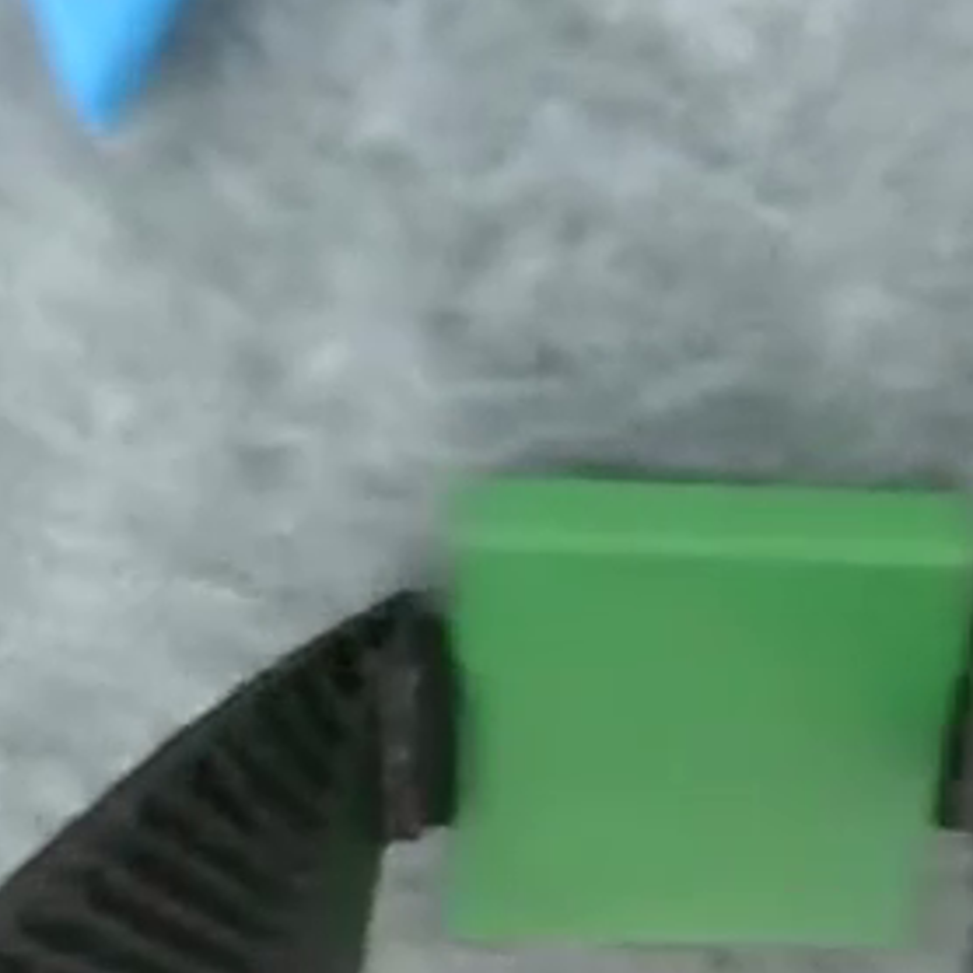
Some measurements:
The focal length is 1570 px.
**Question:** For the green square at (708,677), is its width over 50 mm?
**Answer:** no

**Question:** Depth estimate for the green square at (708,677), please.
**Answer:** approximately 107 mm

